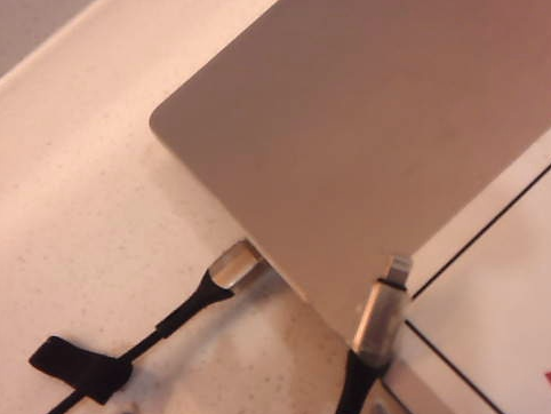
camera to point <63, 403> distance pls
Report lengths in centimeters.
18.0 centimeters
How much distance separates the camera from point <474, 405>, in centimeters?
11.2 centimeters
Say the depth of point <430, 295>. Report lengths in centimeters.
12.9 centimeters
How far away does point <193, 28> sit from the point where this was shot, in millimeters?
286 millimeters
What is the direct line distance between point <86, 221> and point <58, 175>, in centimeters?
4.2 centimeters
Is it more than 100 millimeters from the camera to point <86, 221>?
Yes
